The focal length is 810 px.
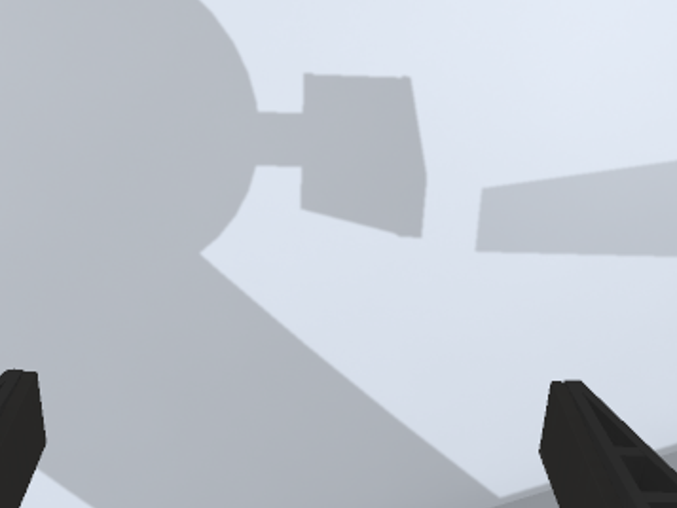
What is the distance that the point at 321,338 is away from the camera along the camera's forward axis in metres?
0.188

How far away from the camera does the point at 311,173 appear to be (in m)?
0.168

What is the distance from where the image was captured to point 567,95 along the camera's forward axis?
0.160 m

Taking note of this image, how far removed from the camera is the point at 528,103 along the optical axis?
161 mm

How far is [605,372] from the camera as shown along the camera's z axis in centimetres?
19.3

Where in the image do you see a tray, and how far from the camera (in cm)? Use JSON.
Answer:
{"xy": [306, 126], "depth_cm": 16.3}

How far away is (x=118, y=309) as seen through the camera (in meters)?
0.184

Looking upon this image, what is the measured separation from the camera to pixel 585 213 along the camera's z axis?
17.3 cm

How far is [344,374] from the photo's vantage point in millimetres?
193
